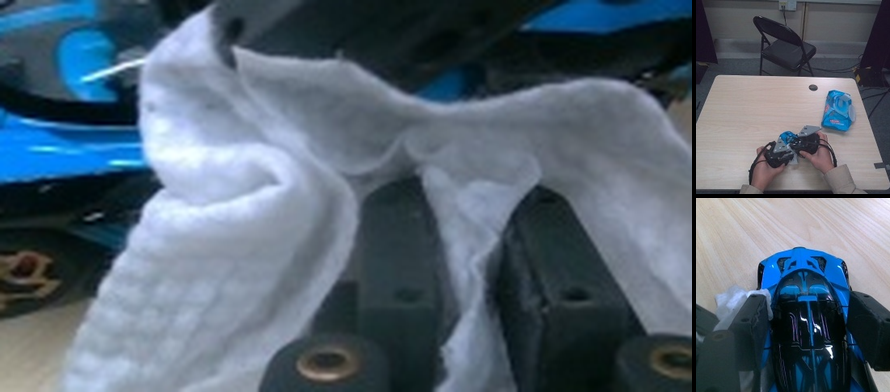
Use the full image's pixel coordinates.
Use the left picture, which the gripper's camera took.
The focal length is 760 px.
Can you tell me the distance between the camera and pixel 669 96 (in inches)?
4.20

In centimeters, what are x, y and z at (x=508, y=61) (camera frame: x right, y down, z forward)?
(2.2, -1.8, 10.0)

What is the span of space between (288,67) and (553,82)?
46mm

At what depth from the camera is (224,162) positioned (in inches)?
2.90

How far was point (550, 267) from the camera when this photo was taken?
0.215ft

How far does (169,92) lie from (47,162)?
0.089 feet

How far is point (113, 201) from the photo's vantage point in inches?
3.75

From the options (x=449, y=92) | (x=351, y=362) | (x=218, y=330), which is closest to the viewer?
(x=351, y=362)

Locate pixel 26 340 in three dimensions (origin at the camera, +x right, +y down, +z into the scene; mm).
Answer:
(-43, 20, 104)

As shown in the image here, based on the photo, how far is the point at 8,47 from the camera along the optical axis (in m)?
0.101

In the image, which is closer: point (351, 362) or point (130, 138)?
point (351, 362)

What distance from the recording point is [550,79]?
10.1cm

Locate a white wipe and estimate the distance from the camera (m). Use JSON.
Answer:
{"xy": [242, 211], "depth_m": 0.073}

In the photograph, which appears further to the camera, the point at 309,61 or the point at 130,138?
the point at 130,138

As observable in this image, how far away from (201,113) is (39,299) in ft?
0.150

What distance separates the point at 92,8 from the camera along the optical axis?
0.102 metres

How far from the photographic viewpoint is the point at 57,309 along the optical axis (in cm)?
10.7
